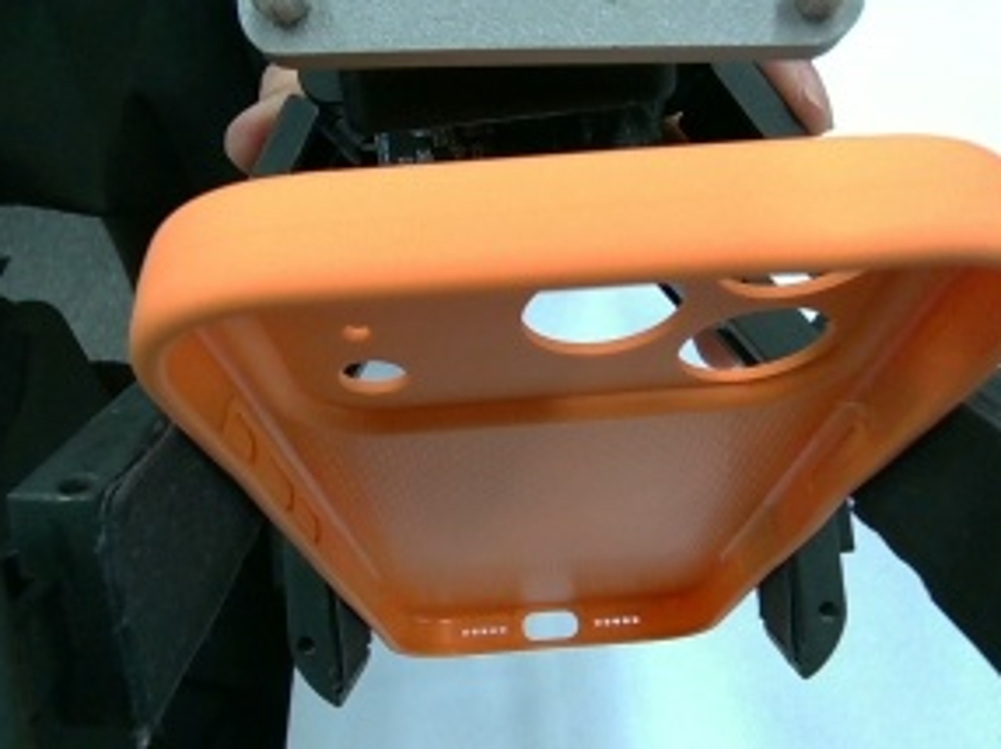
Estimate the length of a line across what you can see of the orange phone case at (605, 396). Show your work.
Actual span: about 6.9 cm
Opposite edges: (183, 427), (993, 369)
Span in pixels = sqrt((993 - 183)^2 + (427 - 369)^2) = 812 px
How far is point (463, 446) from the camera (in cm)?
8.5
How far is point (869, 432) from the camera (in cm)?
8.0
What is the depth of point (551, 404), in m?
0.082
